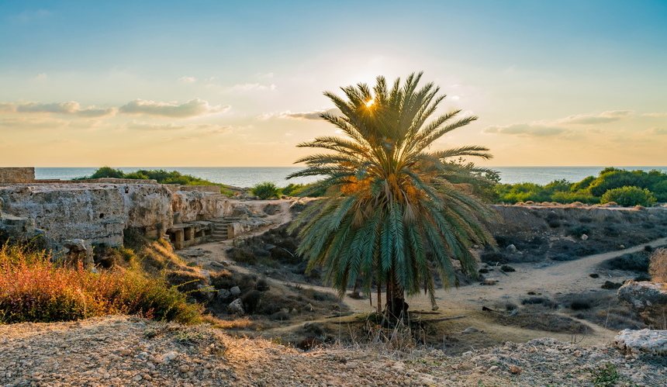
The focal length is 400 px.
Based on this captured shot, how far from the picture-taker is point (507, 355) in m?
6.76

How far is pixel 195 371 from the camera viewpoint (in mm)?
4566

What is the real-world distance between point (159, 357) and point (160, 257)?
10217mm

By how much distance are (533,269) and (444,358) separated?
18.2 m

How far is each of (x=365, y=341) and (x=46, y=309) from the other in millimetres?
6835

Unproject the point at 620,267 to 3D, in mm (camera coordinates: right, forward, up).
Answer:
(15556, 21406, -4031)

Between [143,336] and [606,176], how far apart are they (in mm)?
56253

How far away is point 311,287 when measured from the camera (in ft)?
56.5

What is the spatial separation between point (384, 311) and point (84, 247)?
8.47 metres

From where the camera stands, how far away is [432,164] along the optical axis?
424 inches

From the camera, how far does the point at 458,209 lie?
10562 mm

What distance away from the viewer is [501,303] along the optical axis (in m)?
15.9

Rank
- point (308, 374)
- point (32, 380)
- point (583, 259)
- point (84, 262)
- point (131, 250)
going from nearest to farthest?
point (32, 380)
point (308, 374)
point (84, 262)
point (131, 250)
point (583, 259)

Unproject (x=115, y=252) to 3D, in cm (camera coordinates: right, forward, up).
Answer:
(-665, 1204, -179)

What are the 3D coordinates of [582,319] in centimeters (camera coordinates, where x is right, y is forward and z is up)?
(844, 1339, -428)

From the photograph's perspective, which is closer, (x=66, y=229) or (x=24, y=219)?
(x=24, y=219)

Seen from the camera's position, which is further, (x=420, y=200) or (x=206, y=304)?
(x=206, y=304)

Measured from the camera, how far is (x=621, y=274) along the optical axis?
67.1 feet

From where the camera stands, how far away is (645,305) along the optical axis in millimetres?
11867

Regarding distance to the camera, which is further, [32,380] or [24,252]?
[24,252]

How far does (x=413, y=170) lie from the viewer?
36.6 feet

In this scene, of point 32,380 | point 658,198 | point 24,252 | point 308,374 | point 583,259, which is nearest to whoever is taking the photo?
point 32,380

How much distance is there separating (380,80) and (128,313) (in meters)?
8.22
